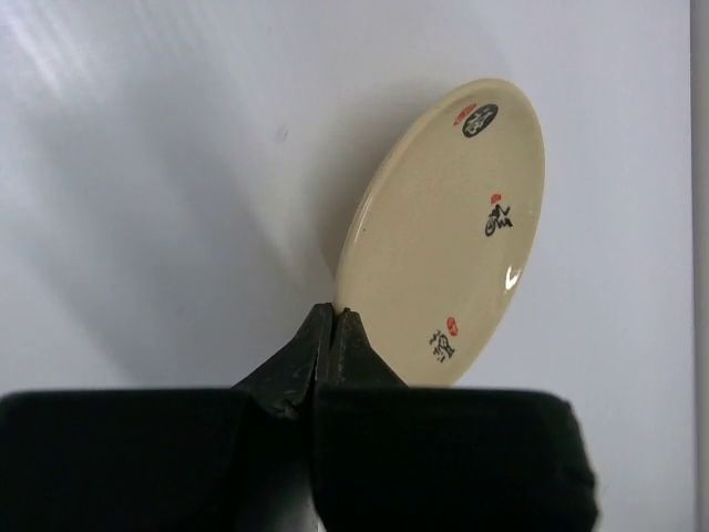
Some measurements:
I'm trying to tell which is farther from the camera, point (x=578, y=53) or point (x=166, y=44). point (x=578, y=53)
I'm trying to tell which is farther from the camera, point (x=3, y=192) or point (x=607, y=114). point (x=607, y=114)
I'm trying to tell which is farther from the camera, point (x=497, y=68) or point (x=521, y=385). point (x=521, y=385)
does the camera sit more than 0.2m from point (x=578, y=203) yes
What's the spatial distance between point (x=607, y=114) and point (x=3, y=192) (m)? 0.315
